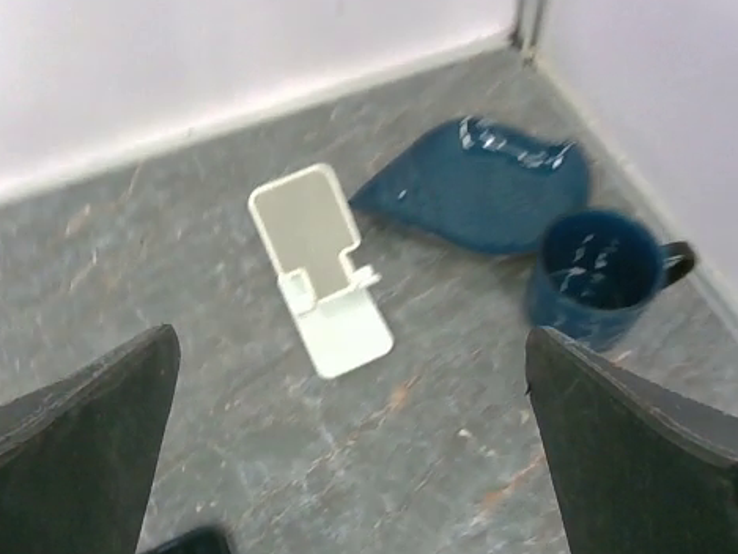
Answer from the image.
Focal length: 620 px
- Less than 0.33 m between the lens and the blue dish @ column 477, row 184?
- Nope.
- distance camera the blue cup @ column 595, row 277
A rough figure will do.
- 0.50 m.
- In the actual world, the blue dish @ column 477, row 184 is how far from the white stand @ column 329, row 277? A rough figure will do.
- 0.19 m.
- Work out whether the white stand @ column 329, row 277 or point column 244, row 2 is the more distant one.
- Point column 244, row 2.
